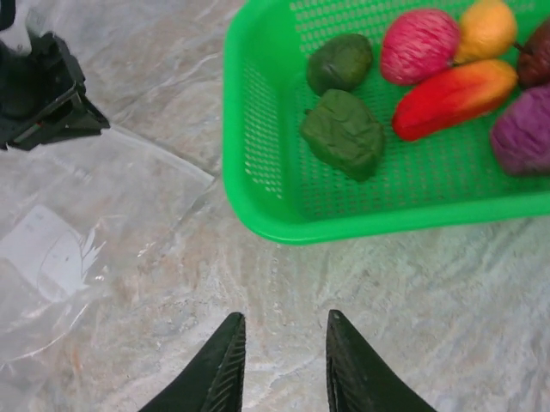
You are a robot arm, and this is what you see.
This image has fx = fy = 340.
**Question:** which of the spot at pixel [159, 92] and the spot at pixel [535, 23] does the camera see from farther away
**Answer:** the spot at pixel [159, 92]

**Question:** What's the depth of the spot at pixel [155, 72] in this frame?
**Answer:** 474mm

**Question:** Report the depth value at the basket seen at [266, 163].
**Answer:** 330mm

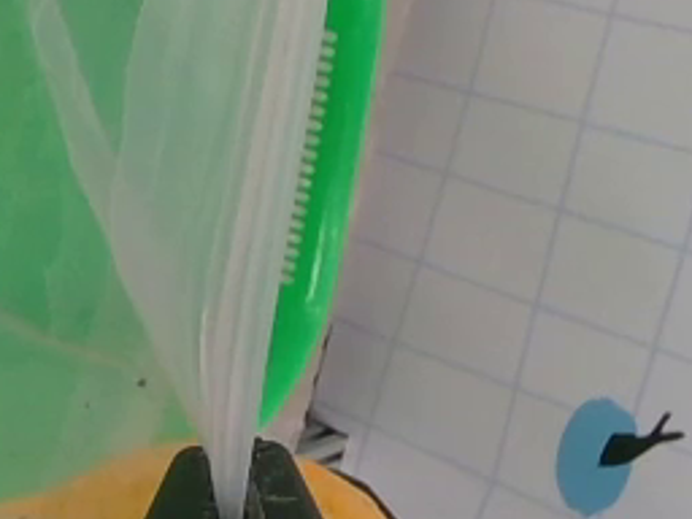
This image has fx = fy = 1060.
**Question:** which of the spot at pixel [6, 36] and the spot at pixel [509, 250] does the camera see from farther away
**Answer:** the spot at pixel [509, 250]

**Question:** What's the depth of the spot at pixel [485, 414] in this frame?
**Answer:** 813mm

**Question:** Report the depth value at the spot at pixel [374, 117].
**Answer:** 797mm

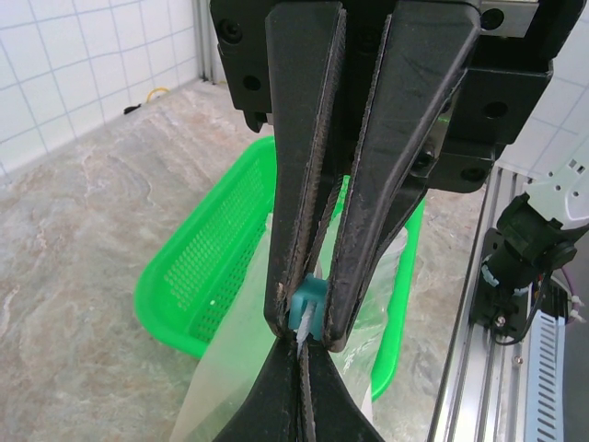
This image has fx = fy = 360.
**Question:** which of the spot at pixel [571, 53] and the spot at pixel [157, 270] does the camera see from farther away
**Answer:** the spot at pixel [571, 53]

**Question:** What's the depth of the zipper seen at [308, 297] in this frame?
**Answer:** 83mm

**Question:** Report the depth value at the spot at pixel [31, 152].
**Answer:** 640mm

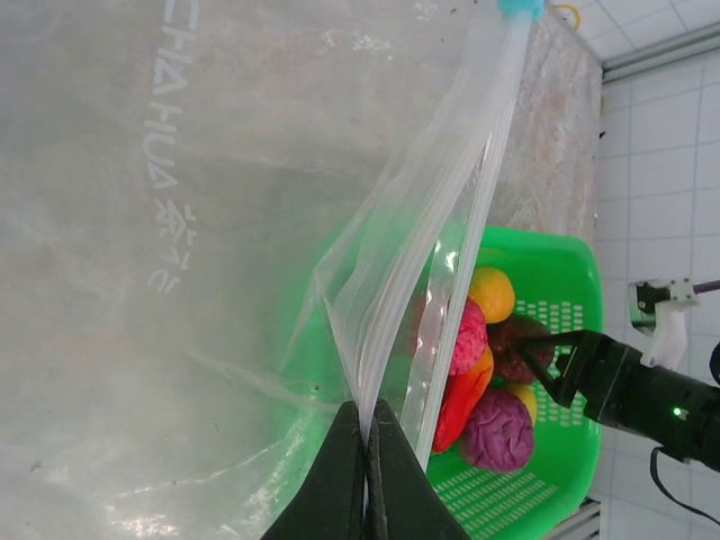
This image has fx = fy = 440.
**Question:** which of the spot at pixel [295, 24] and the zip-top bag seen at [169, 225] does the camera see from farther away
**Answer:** the spot at pixel [295, 24]

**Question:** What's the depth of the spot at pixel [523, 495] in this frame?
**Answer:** 410mm

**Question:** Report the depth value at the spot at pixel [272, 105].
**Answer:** 322mm

